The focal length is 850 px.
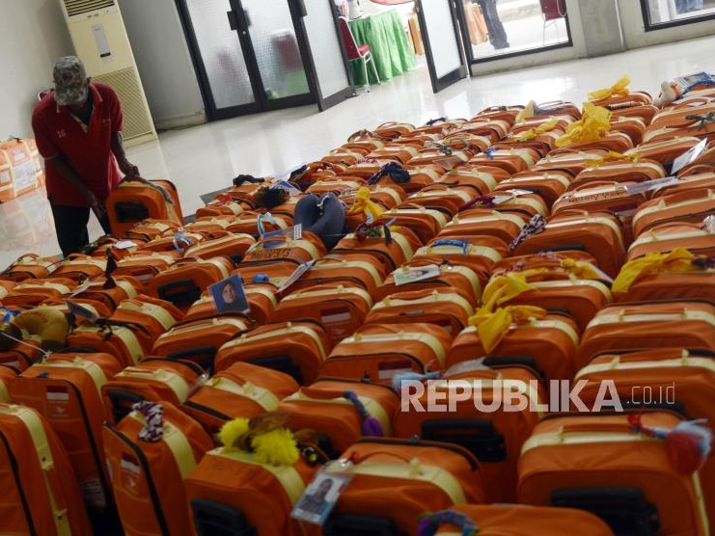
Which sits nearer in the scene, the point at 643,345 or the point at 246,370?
the point at 643,345

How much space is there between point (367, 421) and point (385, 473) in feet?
0.94

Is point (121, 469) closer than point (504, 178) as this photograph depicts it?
Yes

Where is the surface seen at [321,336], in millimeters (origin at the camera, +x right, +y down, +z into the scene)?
(-110, 212, 2622)

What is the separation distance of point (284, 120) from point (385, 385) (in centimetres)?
969

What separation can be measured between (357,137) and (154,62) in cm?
884

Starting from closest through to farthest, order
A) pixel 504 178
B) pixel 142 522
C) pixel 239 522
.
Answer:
pixel 239 522 → pixel 142 522 → pixel 504 178

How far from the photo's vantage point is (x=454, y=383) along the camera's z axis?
2.01 metres

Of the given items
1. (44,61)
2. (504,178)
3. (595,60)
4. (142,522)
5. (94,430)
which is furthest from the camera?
(44,61)

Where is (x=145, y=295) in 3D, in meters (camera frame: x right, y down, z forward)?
(-0.86, 0.11, 3.46)

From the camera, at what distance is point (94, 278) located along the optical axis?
3.83 metres

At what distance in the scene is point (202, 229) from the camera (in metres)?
4.18

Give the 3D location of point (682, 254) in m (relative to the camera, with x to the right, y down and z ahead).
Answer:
(0.84, -0.03, 2.21)

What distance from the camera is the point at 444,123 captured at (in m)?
5.36

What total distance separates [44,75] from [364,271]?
1097 cm

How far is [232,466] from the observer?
6.31 feet

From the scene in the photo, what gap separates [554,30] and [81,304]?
31.0ft

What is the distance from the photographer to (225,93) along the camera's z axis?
13390 mm

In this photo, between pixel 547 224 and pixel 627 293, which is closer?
pixel 627 293

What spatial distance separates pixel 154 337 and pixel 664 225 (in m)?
1.77

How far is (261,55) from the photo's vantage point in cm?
1280

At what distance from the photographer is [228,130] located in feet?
39.2

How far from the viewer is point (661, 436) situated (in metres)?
1.59
